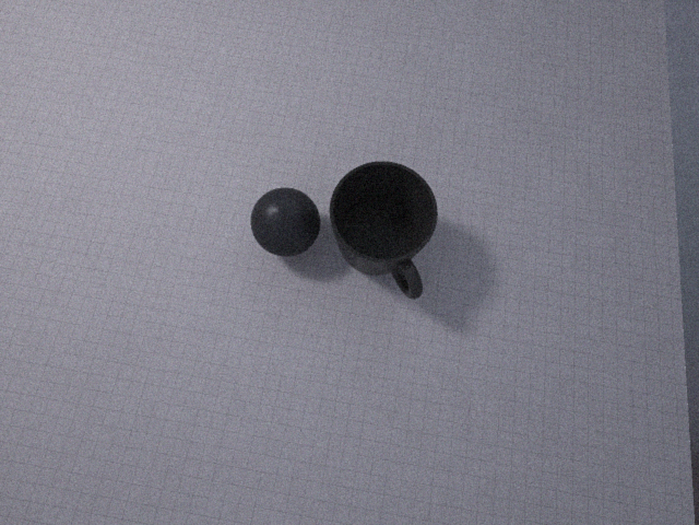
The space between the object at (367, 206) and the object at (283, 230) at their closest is 1.1cm.
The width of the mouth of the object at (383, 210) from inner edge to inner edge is 7.3cm.
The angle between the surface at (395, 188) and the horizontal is 86°.
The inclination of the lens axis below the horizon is 76°.
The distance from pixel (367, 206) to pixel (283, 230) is 8.9cm.
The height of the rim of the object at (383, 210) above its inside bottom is 6.0cm.
